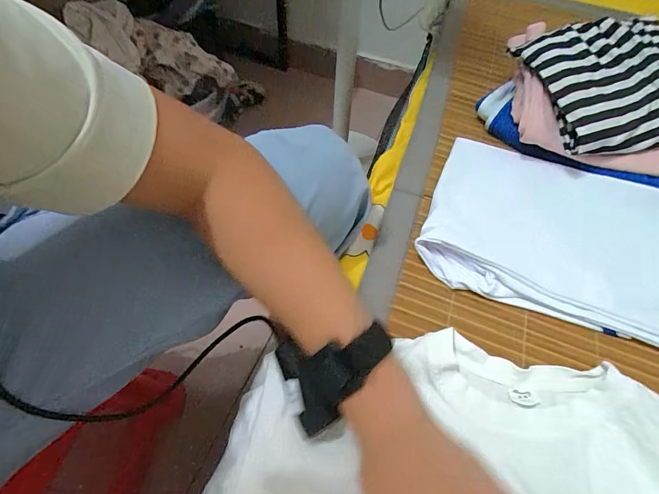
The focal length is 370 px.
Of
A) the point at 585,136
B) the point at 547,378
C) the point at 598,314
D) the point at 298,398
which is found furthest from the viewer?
the point at 585,136

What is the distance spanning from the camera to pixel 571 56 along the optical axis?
443mm

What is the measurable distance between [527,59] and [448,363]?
391mm

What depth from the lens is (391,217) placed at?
0.42 m

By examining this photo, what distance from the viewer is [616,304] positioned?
1.158 feet

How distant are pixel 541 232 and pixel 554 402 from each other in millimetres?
181

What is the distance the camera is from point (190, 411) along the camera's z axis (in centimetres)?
64.3

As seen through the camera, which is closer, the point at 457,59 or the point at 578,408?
the point at 578,408

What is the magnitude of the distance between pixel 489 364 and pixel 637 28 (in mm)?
504

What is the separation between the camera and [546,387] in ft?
1.01

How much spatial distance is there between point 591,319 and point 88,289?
1.494ft

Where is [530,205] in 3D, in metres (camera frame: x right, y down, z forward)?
(0.232, -0.048, 0.417)

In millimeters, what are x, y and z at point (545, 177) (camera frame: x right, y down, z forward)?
(262, -84, 439)

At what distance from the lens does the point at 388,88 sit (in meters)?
1.14

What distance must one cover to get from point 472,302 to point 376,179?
0.18 metres

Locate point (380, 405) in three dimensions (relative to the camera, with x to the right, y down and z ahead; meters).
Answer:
(0.037, 0.113, 0.261)

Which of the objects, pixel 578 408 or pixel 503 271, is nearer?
pixel 578 408

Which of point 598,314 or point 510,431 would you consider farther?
point 598,314

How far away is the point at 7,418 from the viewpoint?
0.28 m

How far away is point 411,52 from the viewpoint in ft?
3.25

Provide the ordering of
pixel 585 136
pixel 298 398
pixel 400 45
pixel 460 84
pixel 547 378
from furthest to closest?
pixel 400 45
pixel 460 84
pixel 585 136
pixel 547 378
pixel 298 398

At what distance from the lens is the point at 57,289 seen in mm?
301

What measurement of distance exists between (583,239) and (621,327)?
3.80 inches
